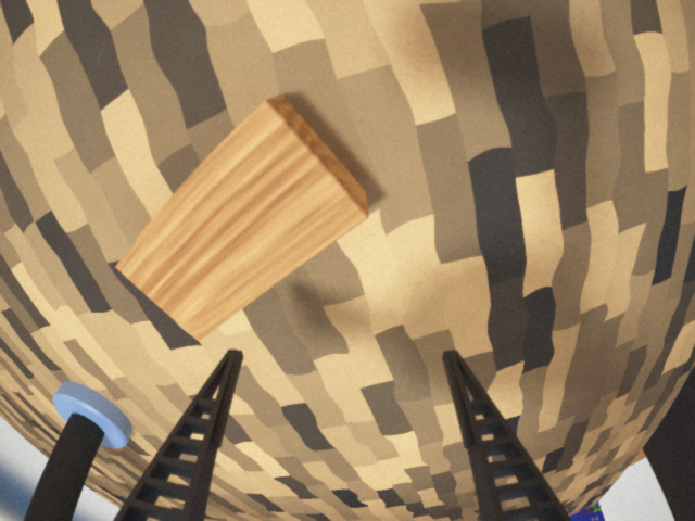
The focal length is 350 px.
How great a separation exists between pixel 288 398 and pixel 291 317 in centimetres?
8.0

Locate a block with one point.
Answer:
(244, 219)

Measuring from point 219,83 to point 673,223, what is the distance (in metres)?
0.28

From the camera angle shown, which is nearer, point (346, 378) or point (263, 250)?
point (263, 250)

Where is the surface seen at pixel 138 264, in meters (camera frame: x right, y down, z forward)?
(-0.097, 0.002, 0.141)

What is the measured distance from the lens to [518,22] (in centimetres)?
11.2

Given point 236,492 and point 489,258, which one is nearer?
point 489,258

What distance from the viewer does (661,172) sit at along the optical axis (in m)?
0.14

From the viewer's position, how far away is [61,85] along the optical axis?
120 millimetres

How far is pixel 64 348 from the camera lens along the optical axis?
0.22 m

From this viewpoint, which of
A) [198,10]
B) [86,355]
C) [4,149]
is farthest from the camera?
[86,355]

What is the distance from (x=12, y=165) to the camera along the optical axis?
0.14m

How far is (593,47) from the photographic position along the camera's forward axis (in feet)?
0.37

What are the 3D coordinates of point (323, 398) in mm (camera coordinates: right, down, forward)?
(-17, 99, 235)

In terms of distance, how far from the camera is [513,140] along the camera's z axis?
141 millimetres

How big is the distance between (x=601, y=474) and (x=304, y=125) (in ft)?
2.16

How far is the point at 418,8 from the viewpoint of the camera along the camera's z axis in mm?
113

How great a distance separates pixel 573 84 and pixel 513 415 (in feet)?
0.84
